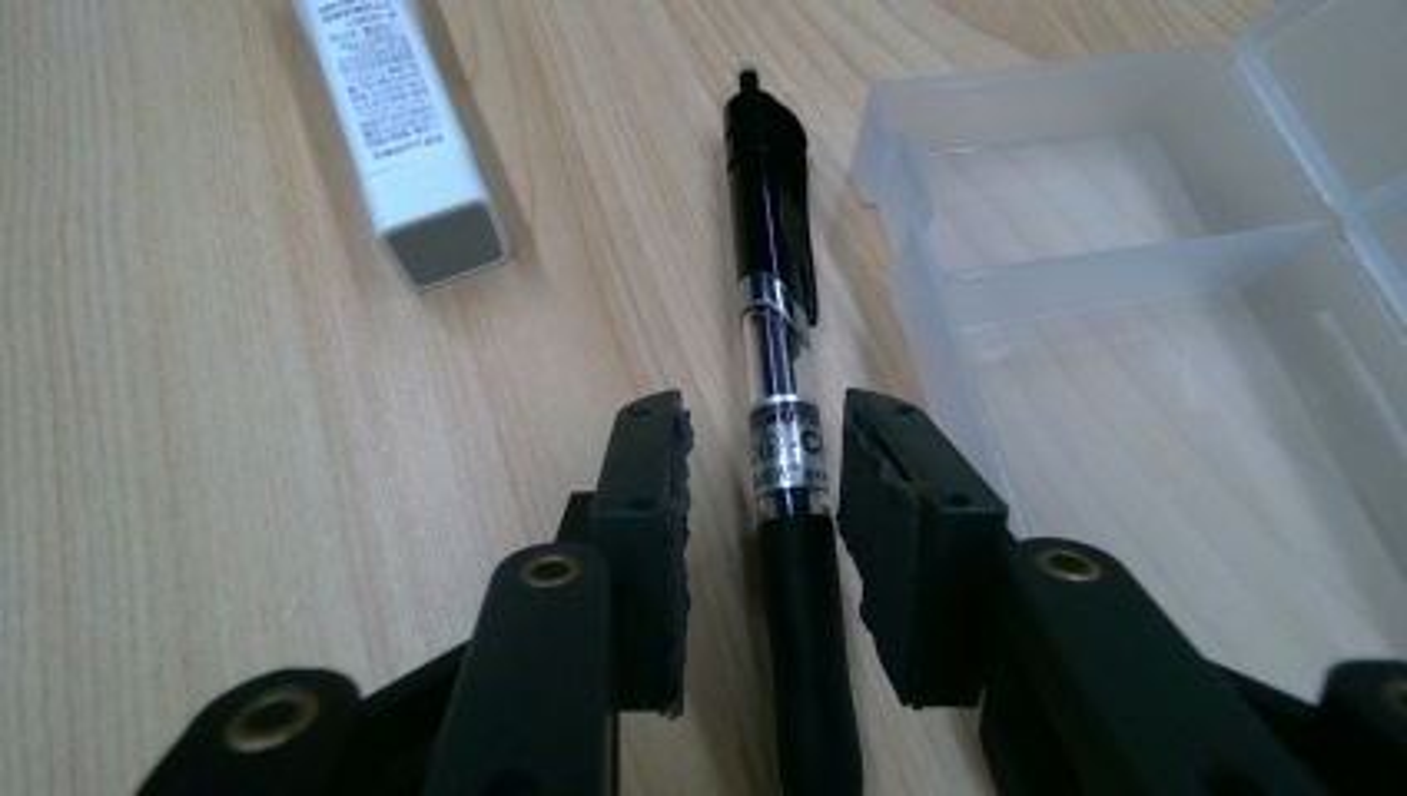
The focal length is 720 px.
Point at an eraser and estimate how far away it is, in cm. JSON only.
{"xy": [436, 223], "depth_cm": 12.0}
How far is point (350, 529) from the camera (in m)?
0.12
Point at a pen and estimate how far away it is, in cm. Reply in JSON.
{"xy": [817, 737], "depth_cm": 8.5}
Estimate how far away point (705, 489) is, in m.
0.12
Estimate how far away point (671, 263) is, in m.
0.14
